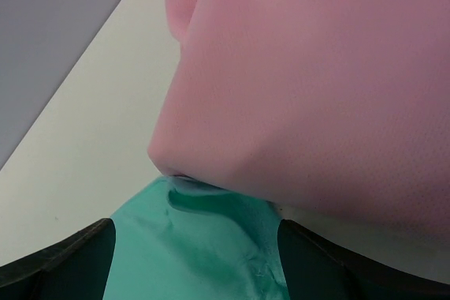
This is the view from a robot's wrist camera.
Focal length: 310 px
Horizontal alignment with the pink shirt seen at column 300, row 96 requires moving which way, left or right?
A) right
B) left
A
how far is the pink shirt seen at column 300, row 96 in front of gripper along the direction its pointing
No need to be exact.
1cm.
